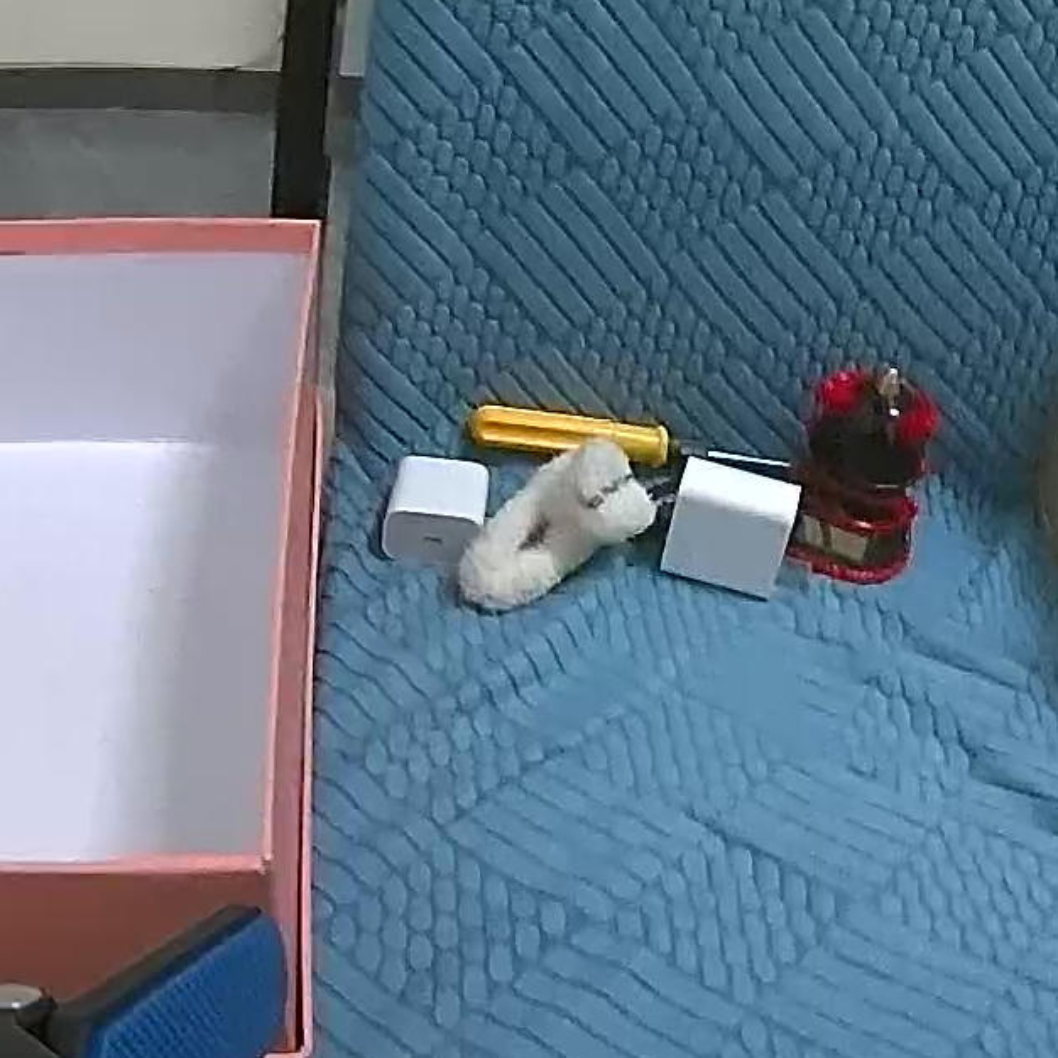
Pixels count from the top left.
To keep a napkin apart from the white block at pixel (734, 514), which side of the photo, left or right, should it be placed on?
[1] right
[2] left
2

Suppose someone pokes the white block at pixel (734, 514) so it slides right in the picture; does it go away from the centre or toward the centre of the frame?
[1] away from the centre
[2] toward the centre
1

